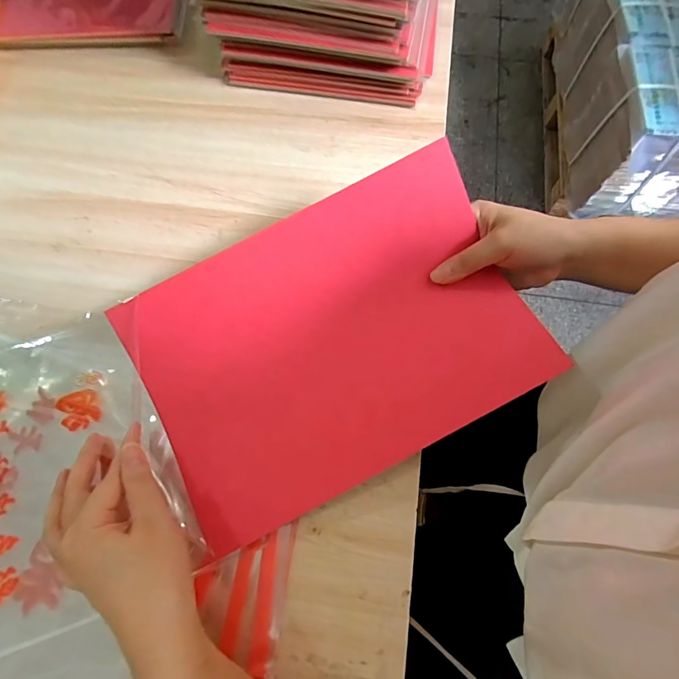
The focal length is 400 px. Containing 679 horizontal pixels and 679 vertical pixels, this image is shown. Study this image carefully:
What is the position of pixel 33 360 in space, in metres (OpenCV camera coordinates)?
(-0.258, 0.018, 0.340)

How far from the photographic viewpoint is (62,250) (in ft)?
1.260

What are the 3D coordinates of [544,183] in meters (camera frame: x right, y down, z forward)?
(0.728, -0.554, 1.433)

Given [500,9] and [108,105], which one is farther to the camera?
[500,9]

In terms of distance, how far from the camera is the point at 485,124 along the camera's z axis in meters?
1.514

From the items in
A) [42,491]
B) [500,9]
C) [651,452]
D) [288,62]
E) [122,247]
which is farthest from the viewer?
[500,9]

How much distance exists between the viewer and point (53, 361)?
0.339m

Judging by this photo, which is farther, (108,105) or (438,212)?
(108,105)

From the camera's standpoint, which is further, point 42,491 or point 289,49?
point 289,49

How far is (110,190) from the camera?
1.334 ft

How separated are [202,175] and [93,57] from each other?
0.225 m

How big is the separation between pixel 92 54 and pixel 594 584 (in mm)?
675

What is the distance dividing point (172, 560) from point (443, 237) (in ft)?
0.960

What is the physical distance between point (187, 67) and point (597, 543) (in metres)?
0.574

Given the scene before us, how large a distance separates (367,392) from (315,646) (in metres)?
0.177

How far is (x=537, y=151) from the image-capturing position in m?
1.465

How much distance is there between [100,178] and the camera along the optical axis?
41.2 cm

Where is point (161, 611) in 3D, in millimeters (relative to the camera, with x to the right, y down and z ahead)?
(-98, 150, 223)

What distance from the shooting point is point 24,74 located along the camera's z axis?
1.521 ft

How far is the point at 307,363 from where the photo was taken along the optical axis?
1.057 feet

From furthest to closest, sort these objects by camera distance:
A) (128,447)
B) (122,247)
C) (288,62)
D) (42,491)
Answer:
(288,62) > (122,247) > (42,491) > (128,447)

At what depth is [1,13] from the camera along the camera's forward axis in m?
0.497

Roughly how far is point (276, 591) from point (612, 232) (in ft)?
1.186
